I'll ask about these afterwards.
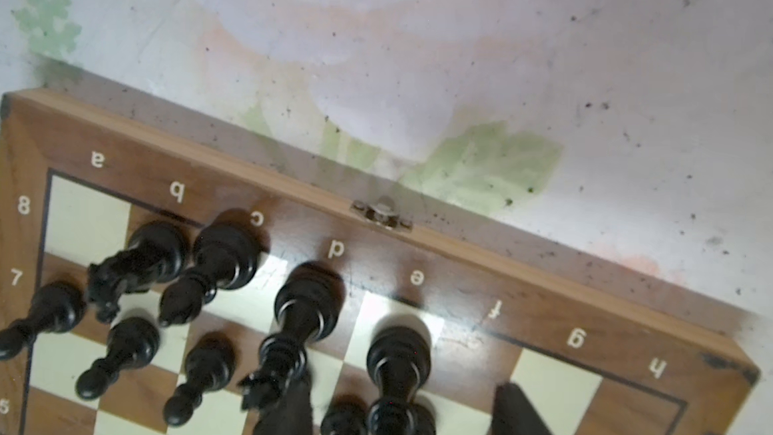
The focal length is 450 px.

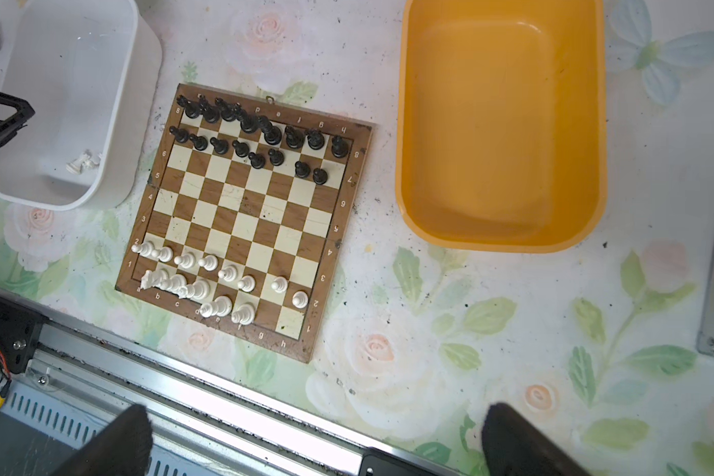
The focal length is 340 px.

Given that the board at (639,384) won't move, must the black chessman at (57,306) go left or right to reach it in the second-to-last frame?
right
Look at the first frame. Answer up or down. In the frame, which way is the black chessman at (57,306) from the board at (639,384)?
up
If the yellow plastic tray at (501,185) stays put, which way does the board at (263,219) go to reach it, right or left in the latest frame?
right
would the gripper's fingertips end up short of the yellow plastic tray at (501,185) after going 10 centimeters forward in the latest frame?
yes
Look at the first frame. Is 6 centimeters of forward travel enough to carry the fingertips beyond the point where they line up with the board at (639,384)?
yes
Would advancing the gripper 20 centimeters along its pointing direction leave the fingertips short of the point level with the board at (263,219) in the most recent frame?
yes
